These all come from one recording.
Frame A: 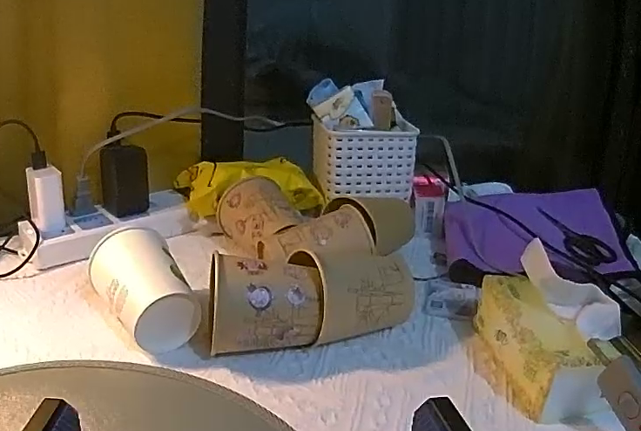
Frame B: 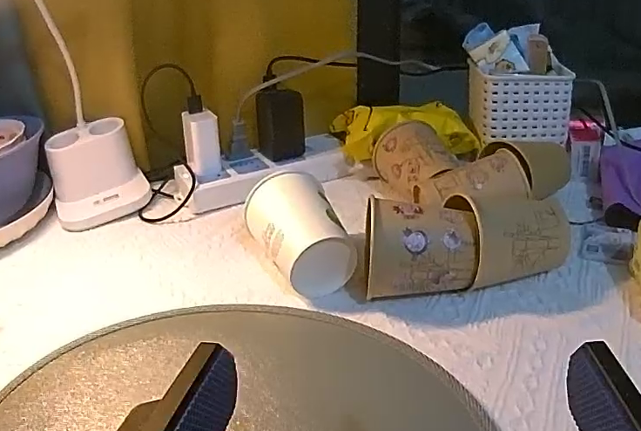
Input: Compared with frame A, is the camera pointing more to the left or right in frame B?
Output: left
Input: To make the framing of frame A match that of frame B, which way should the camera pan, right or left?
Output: left
